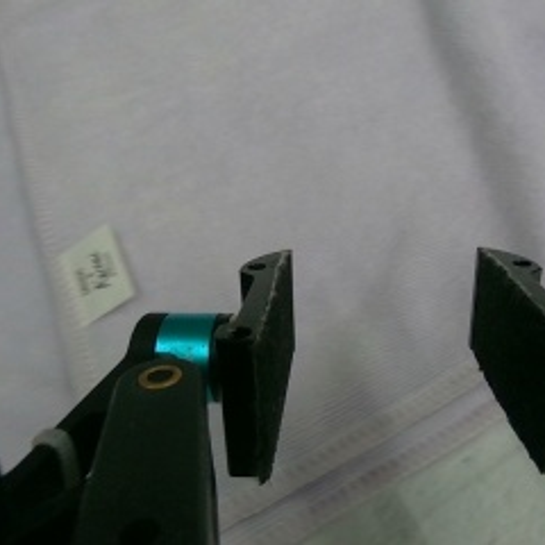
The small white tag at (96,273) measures 1.7 centimetres across.
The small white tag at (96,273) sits 15.6 centimetres from the camera.
